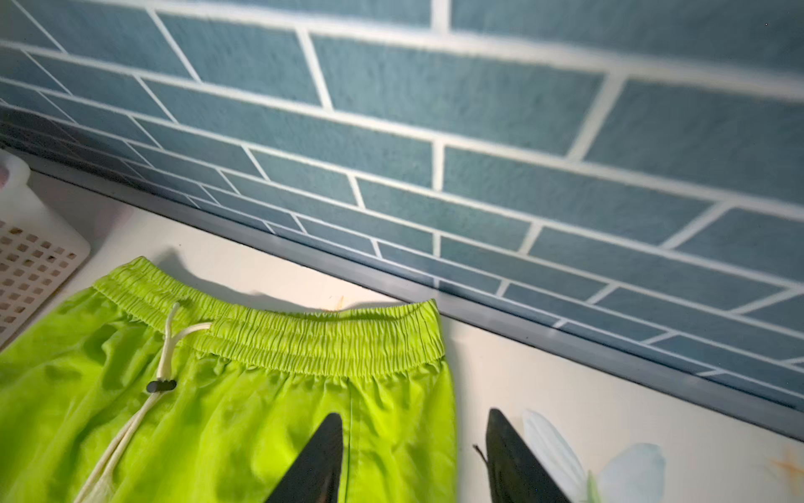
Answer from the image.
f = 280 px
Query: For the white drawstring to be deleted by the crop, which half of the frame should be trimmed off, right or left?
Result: left
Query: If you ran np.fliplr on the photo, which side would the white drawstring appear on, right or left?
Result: right
